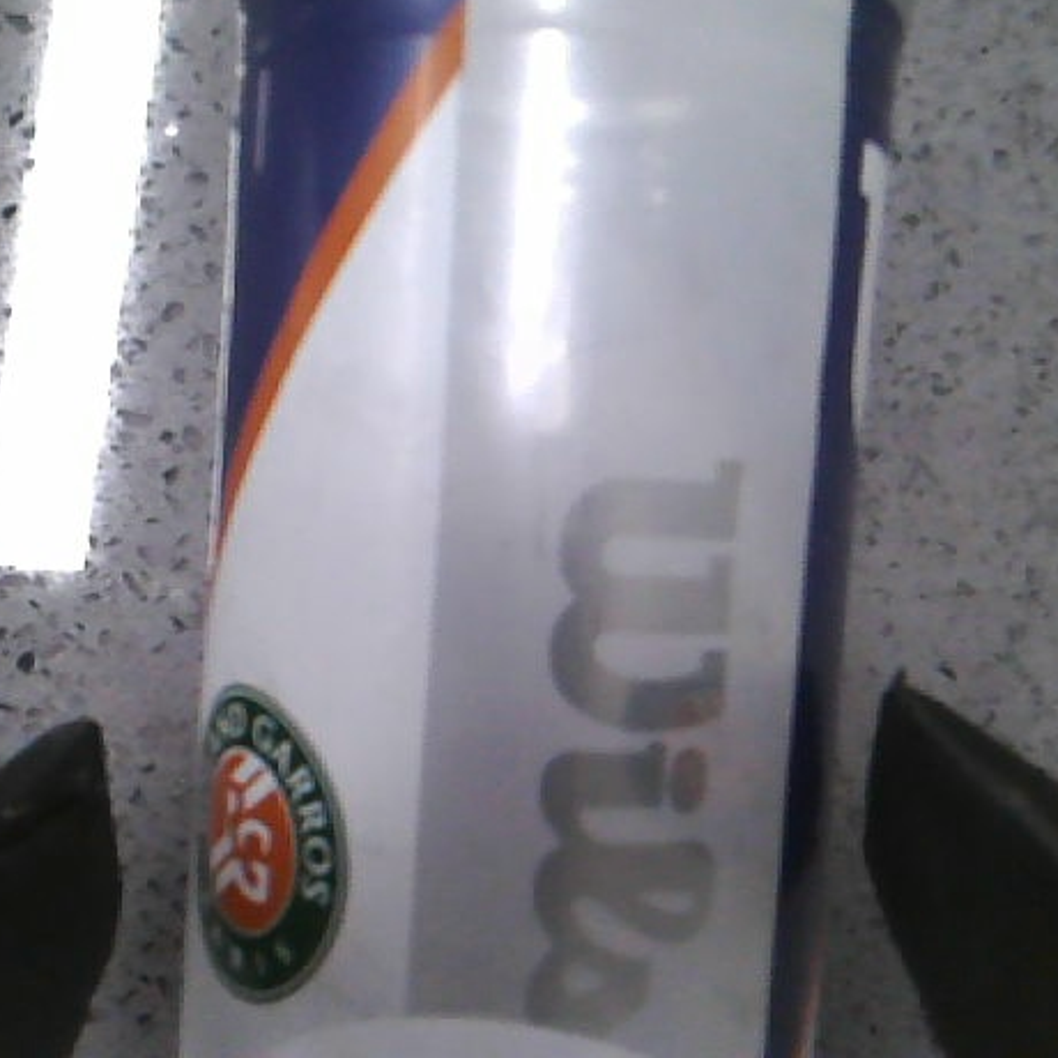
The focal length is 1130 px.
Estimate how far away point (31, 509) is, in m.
0.162
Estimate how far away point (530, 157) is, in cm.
8.4
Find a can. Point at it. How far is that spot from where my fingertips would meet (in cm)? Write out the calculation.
Where the fingertips would meet: pixel (500, 790), depth ≈ 11.7 cm
Can: pixel (557, 224), depth ≈ 8.5 cm
Ahead = object depth - fingertip depth = 8.5 - 11.7 = -3.2 cm
Right of the fingertips ≈ 0.3 cm
Down from the fingertips ≈ -5.1 cm
Distance = √(ahead² + right² + down²) = √((-3.2)² + 0.3² + (-5.1)²) = 6.0 cm
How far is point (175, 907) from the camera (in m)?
0.168
